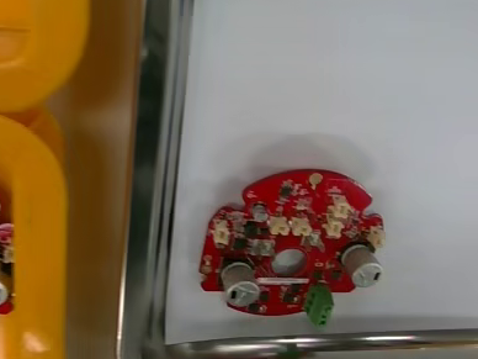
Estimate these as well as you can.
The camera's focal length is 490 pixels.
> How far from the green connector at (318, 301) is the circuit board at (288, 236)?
4.4 cm.
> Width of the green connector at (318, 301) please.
1.4 cm.
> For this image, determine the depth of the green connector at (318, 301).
25.1 cm.
